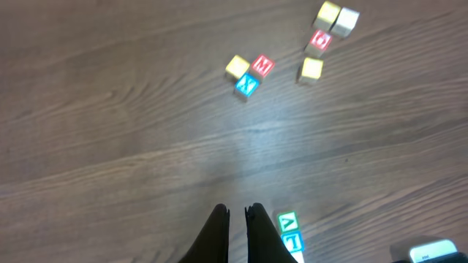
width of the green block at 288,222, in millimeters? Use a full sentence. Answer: The span of the green block at 288,222 from edge to edge is 29 mm.
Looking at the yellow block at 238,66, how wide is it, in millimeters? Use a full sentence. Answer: To fit around the yellow block at 238,66, the fingers should spread 31 mm.
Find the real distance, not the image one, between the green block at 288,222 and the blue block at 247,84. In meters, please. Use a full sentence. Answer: The estimated distance from the blue block at 247,84 to the green block at 288,222 is 0.225 m.
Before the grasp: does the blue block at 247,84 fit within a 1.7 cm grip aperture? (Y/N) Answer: N
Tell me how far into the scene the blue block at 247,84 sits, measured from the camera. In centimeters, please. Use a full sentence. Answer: In camera coordinates, the blue block at 247,84 has a depth of 38.9 cm.
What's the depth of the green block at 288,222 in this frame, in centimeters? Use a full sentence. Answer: The camera sees the green block at 288,222 at a depth of 35.8 cm.
